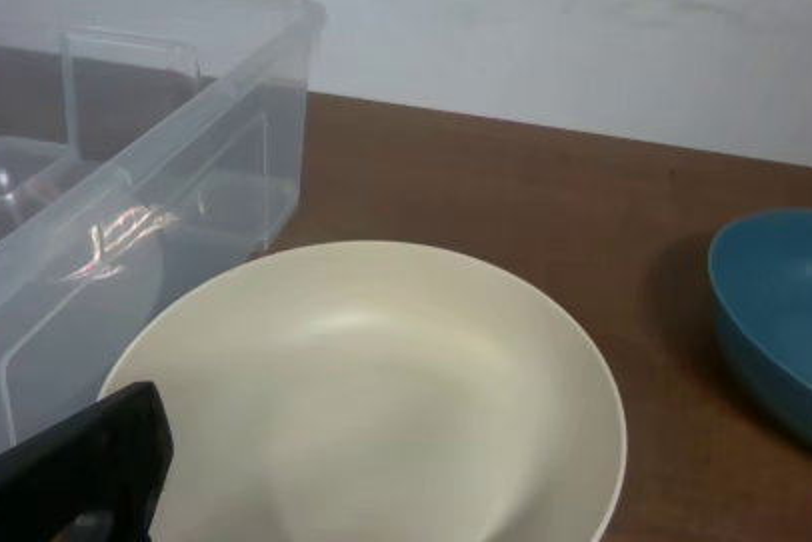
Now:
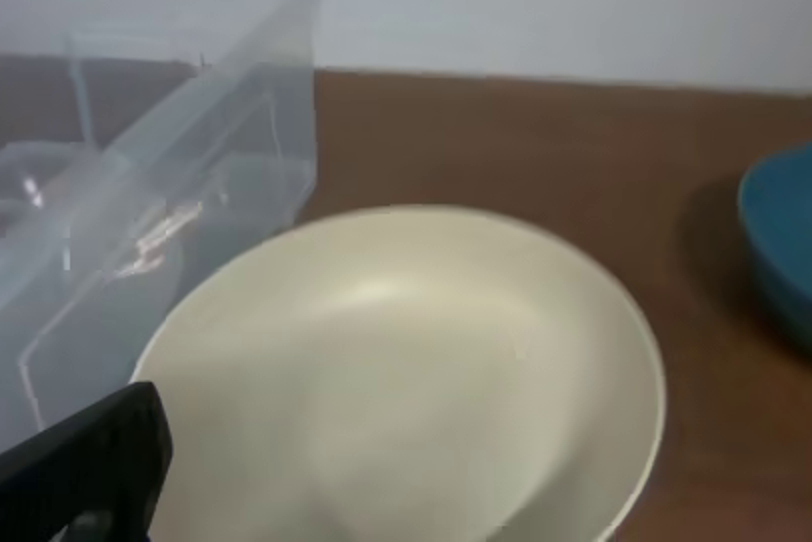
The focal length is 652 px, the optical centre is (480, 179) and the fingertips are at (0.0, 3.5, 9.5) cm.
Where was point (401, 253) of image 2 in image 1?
[379, 284]
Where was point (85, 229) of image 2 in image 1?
[79, 236]
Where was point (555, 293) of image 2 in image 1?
[524, 336]
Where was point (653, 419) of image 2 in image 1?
[615, 465]
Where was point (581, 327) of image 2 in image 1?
[548, 370]
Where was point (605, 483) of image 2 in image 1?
[565, 523]
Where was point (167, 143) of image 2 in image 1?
[166, 158]
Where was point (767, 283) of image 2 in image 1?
[728, 343]
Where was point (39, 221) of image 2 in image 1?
[34, 225]
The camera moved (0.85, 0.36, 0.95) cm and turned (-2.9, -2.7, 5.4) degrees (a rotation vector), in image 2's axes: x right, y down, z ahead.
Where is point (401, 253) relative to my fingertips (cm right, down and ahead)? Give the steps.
Same point in image 1: (379, 284)
Lens distortion: small
With the camera's turn undone = (379, 284) rotated by (2.9, 2.7, -5.4) degrees = (419, 257)
Shift in x = 419 - 401 = 18 px
Pixels from centre = 419 - 480 = -61 px
Depth = (focal length * move right - pixels from centre * move ahead) / shift = (652 * 0.85 - (-61) * 0.95) / 18 = (554.2 - (-57.95)) / 18 = 612.15 / 18 = 34.0 cm
Right of the camera = (x - centre x) * depth / focal length = (401 - 480) * 34.0 / 652 = -4.1 cm
Down from the camera = (y - centre y) * depth / focal length = (253 - 179) * 34.0 / 652 = 3.9 cm
From the fingertips = (right, down, depth) - fingertips = (-4.1, 3.9, 34.0) - (0.0, 3.5, 9.5) = (-4.1, 0.4, 24.5) cm
Would closing now pinch that exact spot? no
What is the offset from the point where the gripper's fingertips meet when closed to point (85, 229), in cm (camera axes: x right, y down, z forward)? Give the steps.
Same point in image 1: (79, 236)
Lens distortion: small
With the camera's turn undone = (79, 236) rotated by (2.9, 2.7, -5.4) degrees = (127, 237)
Shift in x = 127 - 85 = 42 px
Pixels from centre = 127 - 480 = -353 px
Depth = (focal length * move right - pixels from centre * move ahead) / shift = (652 * 0.85 - (-353) * 0.95) / 42 = (554.2 - (-335.35)) / 42 = 889.55 / 42 = 21.2 cm
Right of the camera: about -13.0 cm
Down from the camera: about 1.6 cm
From the fingertips = (right, down, depth) - fingertips = (-13.0, 1.6, 21.2) - (0.0, 3.5, 9.5) = (-13.0, -1.9, 11.7) cm
Would closing now pinch that exact spot? no
